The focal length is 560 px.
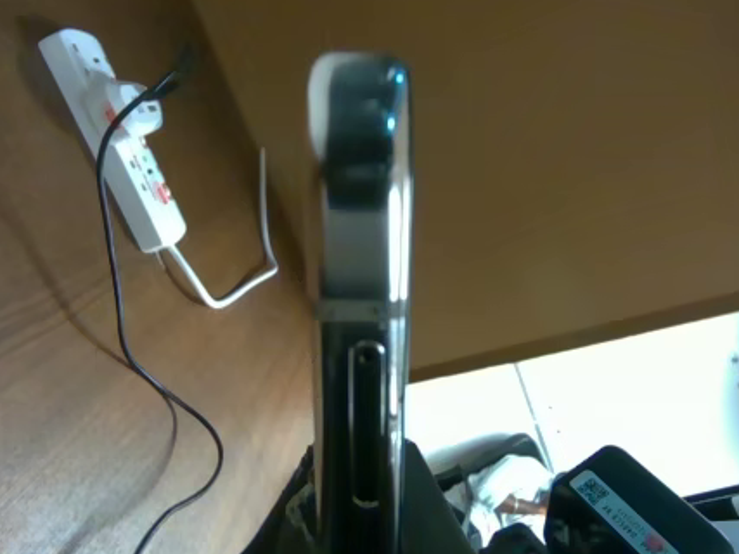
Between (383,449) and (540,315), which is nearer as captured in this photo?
(383,449)

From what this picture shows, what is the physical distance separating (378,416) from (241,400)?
581 millimetres

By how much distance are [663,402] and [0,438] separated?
231.6cm

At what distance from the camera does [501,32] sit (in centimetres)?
79.2

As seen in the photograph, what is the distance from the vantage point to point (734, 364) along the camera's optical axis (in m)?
2.079

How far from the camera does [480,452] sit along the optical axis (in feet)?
7.497

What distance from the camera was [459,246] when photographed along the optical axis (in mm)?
892

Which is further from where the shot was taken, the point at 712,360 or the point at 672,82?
the point at 712,360

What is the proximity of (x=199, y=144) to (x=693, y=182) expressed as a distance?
2.270 ft

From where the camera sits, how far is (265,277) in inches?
30.09

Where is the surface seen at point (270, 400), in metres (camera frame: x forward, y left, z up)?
(0.676, 0.118, -0.148)

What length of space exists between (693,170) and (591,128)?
0.159 meters

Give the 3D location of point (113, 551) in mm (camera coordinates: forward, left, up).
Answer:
(391, 178, -191)

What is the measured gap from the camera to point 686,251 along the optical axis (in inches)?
32.98

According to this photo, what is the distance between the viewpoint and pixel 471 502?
6.858 ft

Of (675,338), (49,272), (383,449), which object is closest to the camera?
(383,449)

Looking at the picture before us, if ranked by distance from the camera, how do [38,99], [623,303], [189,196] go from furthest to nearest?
[623,303] > [189,196] > [38,99]

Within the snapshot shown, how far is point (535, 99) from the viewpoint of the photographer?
0.808 meters

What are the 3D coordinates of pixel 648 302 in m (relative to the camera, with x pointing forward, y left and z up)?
(0.871, -0.435, -0.039)

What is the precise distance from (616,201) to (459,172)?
0.780ft

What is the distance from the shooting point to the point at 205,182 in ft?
2.277

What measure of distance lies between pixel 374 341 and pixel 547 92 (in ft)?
2.717
